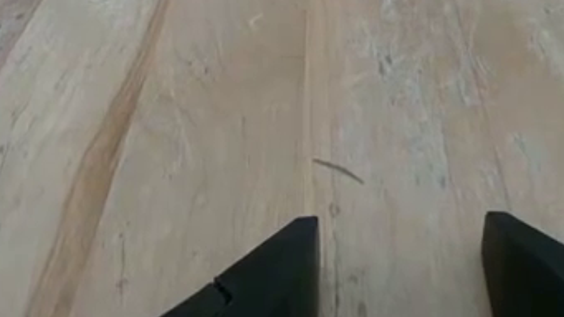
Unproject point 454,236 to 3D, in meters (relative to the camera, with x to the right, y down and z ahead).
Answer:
(0.037, 0.017, 0.112)

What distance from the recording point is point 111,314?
116 mm

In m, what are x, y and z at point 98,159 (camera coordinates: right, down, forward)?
(-0.046, 0.000, 0.143)

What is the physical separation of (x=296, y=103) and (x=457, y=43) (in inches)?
1.96

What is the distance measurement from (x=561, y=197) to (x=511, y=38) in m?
0.06

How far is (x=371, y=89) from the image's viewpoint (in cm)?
14.3

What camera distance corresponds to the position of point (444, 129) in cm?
13.0

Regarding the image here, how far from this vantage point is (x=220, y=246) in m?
0.12

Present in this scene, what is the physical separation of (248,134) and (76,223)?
0.04 meters

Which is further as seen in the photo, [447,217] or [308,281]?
[447,217]

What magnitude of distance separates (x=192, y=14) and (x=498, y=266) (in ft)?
0.41

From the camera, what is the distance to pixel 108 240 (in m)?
0.13

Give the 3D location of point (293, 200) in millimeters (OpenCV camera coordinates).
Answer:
(3, 10, 125)

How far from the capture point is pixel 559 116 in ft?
0.42

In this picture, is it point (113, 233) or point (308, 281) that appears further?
point (113, 233)

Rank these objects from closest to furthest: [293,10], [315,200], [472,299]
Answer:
[472,299]
[315,200]
[293,10]

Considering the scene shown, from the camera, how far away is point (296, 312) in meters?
0.08

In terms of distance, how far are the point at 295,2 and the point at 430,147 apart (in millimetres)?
72

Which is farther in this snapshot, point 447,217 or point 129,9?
point 129,9

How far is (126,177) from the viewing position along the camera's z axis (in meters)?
0.14

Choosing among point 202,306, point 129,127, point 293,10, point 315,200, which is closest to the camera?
point 202,306

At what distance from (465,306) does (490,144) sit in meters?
0.04

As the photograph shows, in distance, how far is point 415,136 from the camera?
0.13 meters
